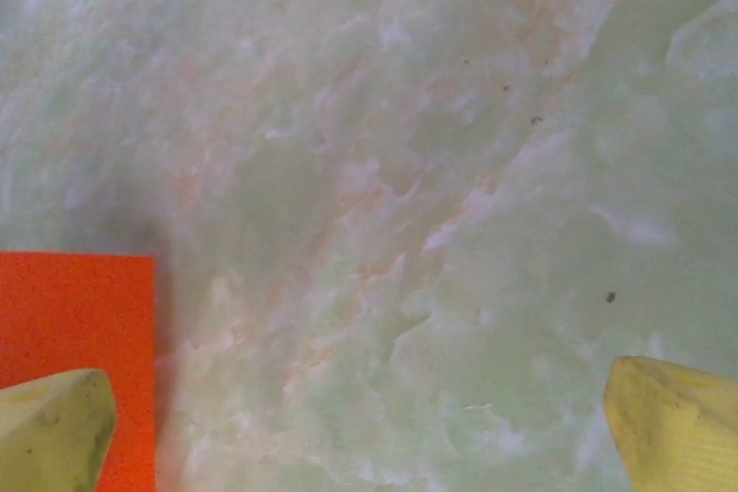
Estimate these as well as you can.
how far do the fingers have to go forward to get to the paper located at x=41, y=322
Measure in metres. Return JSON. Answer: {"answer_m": 0.110}
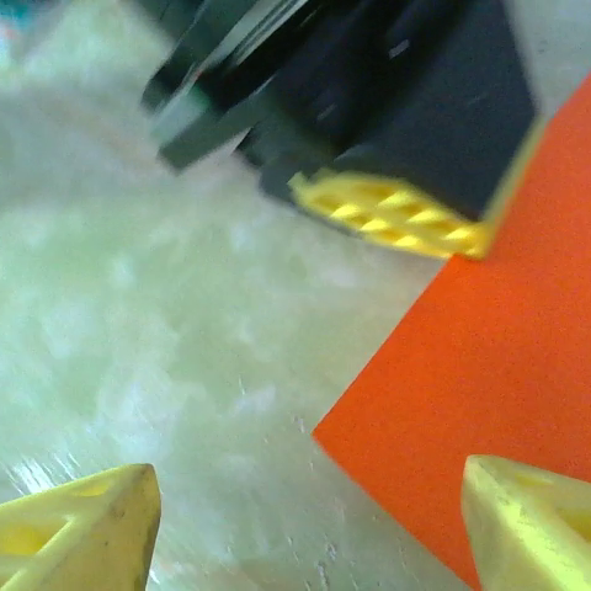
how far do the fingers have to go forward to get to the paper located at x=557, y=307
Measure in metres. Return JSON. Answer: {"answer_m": 0.065}
